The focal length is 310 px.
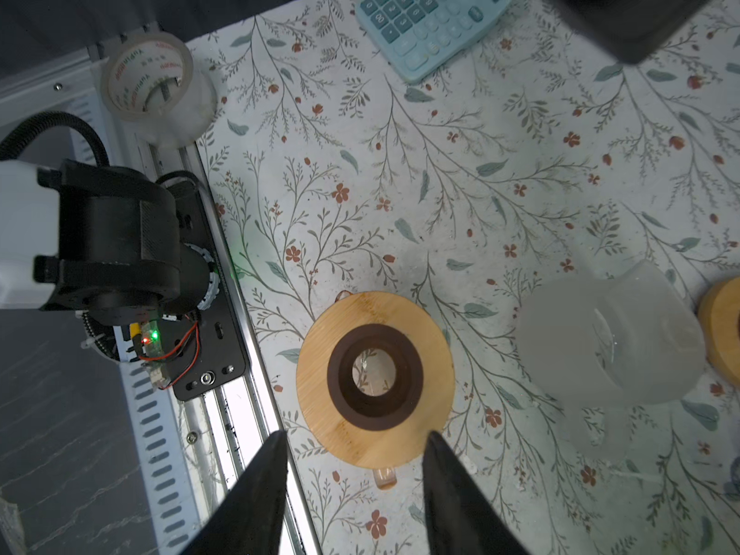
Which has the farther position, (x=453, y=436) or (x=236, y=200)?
(x=236, y=200)

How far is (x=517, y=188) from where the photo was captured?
326 millimetres

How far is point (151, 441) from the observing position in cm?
27.9

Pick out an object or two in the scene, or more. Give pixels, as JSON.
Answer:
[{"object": "wooden collar", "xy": [374, 379]}, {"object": "frosted glass jug", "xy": [610, 336]}]

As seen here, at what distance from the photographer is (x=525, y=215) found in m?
0.321

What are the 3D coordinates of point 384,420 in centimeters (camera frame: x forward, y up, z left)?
(19.0, -8.1, -0.8)

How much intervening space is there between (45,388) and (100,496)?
11.1 centimetres

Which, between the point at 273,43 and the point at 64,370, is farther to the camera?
the point at 273,43

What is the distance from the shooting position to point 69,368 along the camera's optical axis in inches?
11.39

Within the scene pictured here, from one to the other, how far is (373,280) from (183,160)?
0.801ft

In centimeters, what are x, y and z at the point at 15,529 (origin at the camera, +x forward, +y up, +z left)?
(26.3, -20.7, 31.2)

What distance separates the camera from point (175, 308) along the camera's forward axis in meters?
0.259

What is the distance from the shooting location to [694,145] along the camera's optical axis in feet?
1.097

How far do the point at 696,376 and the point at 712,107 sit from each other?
30.1 cm

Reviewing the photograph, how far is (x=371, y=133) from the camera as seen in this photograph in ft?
1.104

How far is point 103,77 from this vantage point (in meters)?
0.299

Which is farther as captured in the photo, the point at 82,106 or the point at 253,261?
the point at 82,106

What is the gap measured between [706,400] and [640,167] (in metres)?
0.212
